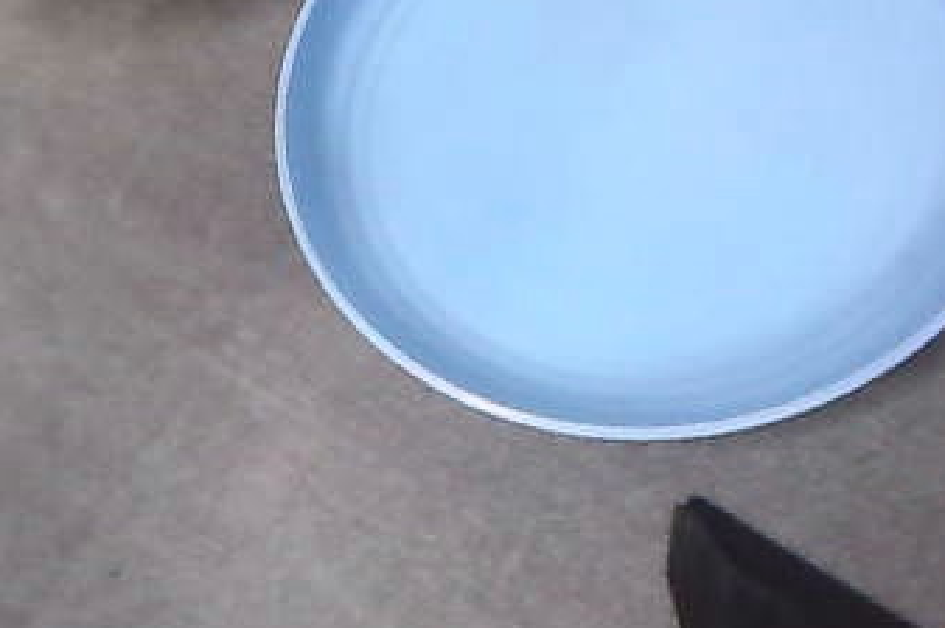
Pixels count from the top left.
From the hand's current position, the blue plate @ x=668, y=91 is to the right.
